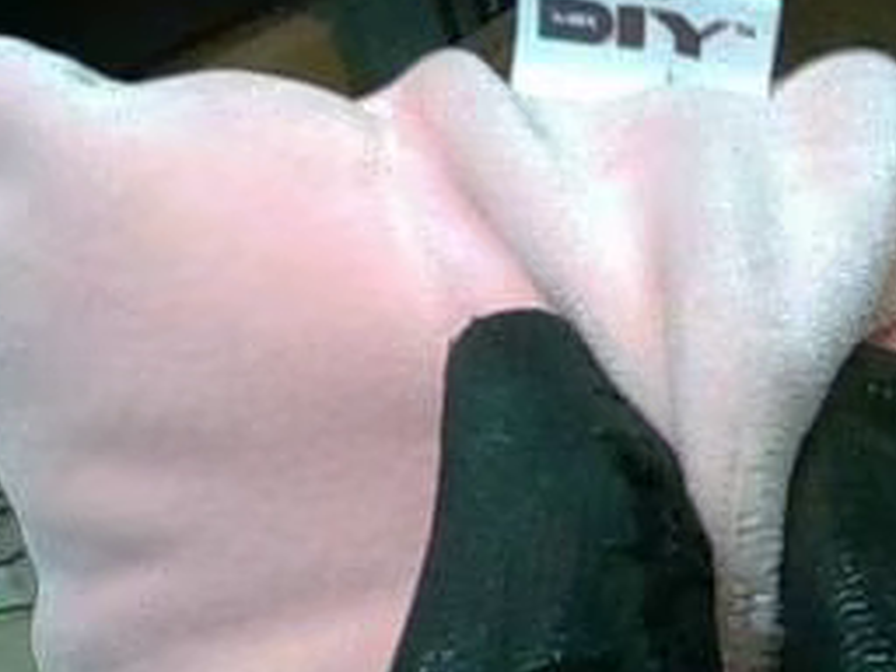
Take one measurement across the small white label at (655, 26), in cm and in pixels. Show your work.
Physical size ≈ 2.6 cm
Opposite edges: (516, 26), (778, 26)
Size in pixels = 778 - 516 = 262 px
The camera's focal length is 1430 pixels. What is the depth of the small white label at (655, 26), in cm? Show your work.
Distance = focal length × physical size / size in pixels = 1430 × 2.6 / 262 = 14.2 cm
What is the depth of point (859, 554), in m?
0.068
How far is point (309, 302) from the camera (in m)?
0.119
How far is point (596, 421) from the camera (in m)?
0.075
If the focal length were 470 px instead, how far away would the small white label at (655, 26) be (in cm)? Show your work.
Distance = focal length × physical size / size in pixels = 470 × 2.6 / 262 = 4.7 cm
